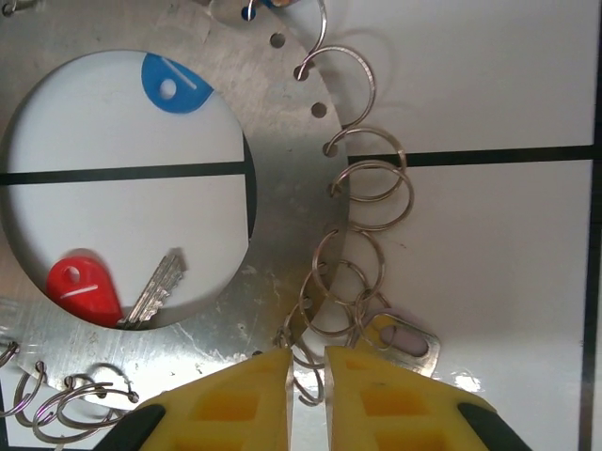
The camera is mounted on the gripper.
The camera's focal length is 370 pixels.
the blue tag seen at 172,86 lateral offset relative to the gripper	Left: 0.042 m.
the red-headed key left-right offset relative to the gripper	Left: 0.077 m.
end effector to the red-headed key axial	0.035 m.
the blue tag seen at 172,86 depth along approach from the gripper tips	0.053 m.
